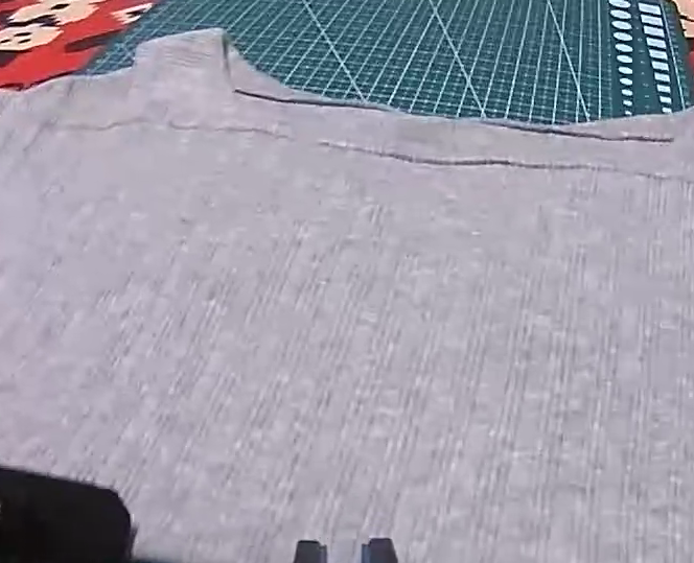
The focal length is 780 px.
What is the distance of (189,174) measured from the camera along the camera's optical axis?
26.6cm

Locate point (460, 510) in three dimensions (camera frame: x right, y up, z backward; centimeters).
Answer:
(2.6, -5.2, -17.2)

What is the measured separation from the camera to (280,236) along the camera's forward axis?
0.787 feet

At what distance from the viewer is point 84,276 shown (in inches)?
9.26

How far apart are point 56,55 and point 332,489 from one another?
0.306 metres

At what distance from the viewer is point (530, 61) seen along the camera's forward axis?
0.359 meters

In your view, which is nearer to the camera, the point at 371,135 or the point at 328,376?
the point at 328,376

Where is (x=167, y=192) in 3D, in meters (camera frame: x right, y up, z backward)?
(-0.061, 0.031, -0.261)

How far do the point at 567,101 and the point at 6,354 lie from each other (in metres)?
0.249

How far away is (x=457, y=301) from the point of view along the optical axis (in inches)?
8.61

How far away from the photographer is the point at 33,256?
0.244 metres

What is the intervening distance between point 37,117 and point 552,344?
226 millimetres

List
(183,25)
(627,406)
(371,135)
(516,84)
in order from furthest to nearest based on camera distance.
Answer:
(183,25) > (516,84) > (371,135) > (627,406)

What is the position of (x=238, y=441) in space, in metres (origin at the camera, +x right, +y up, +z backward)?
(-0.027, -0.039, -0.189)

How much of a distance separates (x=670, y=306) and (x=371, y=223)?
0.311ft

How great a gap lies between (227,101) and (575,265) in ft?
0.507

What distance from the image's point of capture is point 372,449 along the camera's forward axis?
185 millimetres

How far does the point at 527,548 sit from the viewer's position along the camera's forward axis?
16.3 cm

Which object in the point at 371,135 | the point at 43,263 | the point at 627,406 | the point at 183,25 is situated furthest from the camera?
the point at 183,25

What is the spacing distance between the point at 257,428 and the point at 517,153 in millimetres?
144

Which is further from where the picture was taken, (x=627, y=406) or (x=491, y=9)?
(x=491, y=9)

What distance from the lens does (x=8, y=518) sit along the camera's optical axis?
0.446ft
